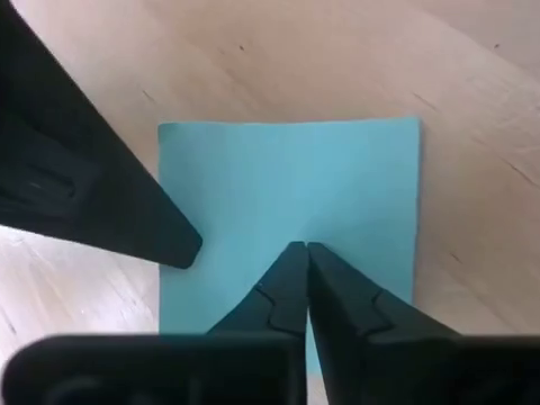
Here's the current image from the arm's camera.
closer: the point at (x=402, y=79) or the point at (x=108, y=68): point at (x=402, y=79)
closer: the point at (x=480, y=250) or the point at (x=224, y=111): point at (x=480, y=250)
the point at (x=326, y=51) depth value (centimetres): 10
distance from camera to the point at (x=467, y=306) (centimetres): 9
